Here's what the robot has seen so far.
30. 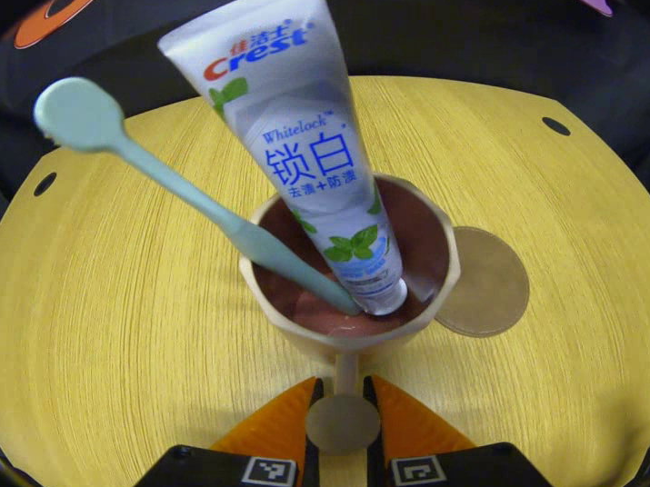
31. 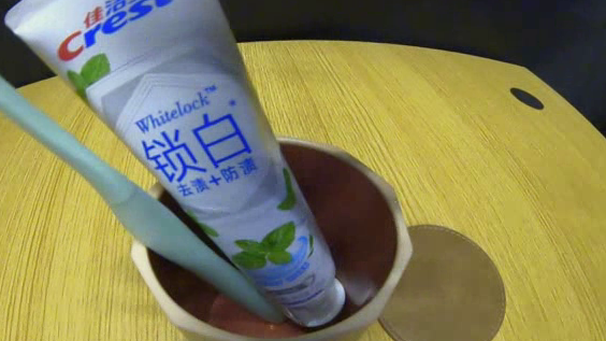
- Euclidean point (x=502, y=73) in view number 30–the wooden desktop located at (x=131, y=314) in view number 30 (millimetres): 680
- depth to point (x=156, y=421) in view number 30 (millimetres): 147
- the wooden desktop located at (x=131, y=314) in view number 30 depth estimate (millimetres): 197
